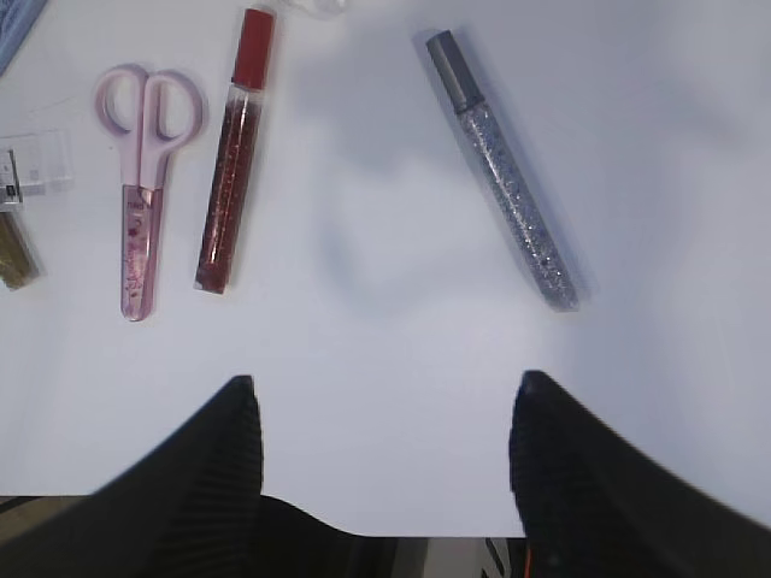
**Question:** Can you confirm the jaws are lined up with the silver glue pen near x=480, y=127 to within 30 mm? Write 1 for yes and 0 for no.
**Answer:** 0

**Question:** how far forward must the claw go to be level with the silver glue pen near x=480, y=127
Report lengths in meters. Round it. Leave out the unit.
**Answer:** 0.15

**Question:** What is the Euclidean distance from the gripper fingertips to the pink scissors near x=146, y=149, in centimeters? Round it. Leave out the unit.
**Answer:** 21

